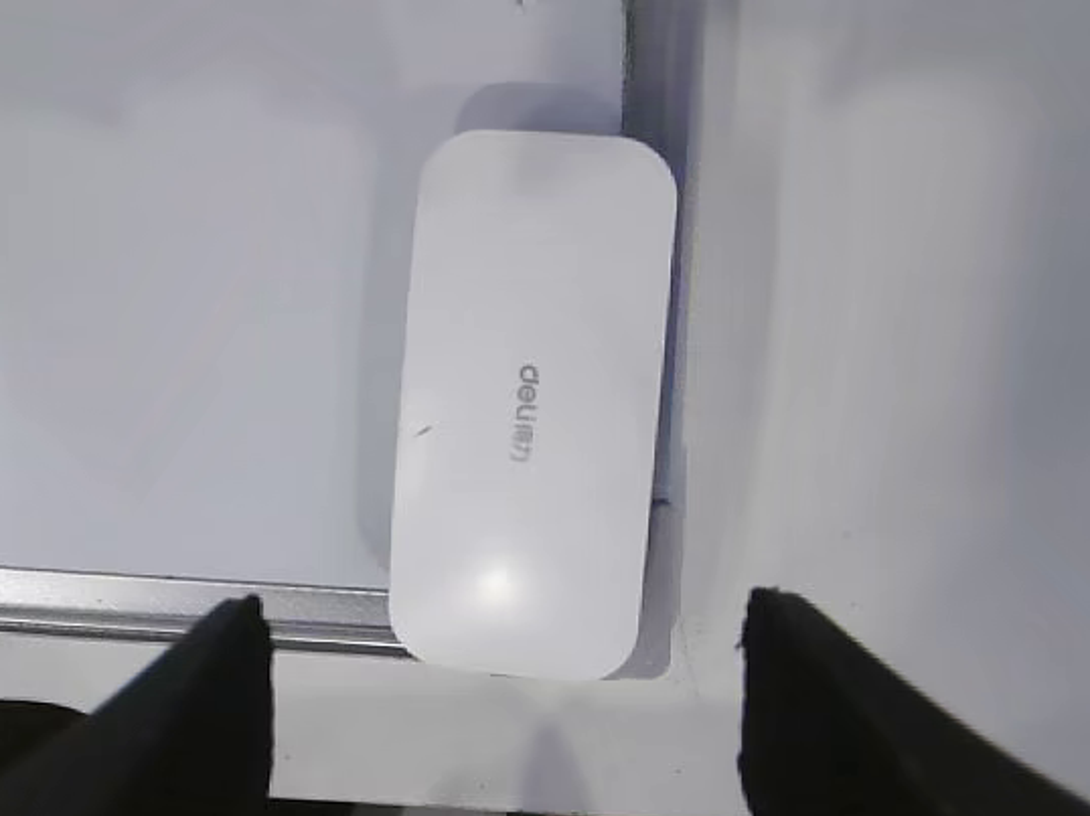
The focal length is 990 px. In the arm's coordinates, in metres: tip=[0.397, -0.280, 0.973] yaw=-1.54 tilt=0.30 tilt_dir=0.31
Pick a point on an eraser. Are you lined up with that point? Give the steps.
Eraser: at (527, 383)
Where the gripper would land: (532, 489)
Offset right in the image ≈ -0.002 m
Offset up in the image ≈ 0.025 m
Image right, in the arm's axes = (cos(yaw), sin(yaw)) = (cos(-1.54), sin(-1.54)) = (0.031, -1.000)
Image up, in the arm's axes = (-sin(yaw), cos(yaw)) = (1.000, 0.031)
Move = offset right × image right + offset up × image up = -0.002 × (0.031, -1.000) + 0.025 × (1.000, 0.031) = (0.025, 0.003) m
Target = tip + move = (0.397, -0.280) + (0.025, 0.003) = (0.422, -0.277) m
Length of the move = √(0.025² + 0.003²) = 0.025 m
Lined up (within 0.02 m)? 0.025 ≥ 0.02, so no
